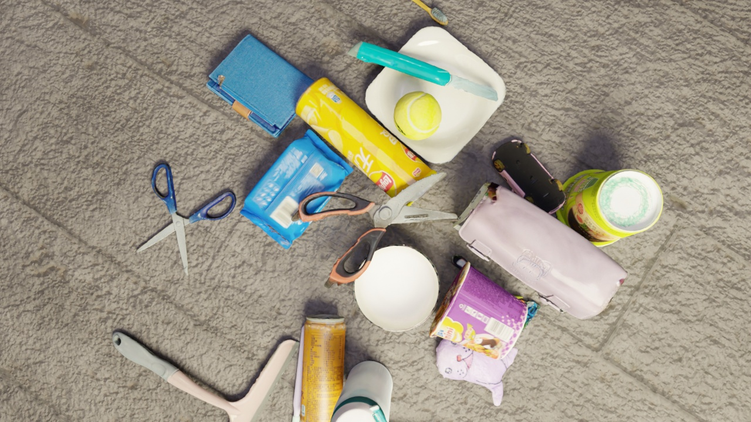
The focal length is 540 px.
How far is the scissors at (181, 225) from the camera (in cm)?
79.8
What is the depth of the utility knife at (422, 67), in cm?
75.9
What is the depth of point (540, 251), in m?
0.655
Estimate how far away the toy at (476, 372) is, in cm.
74.8
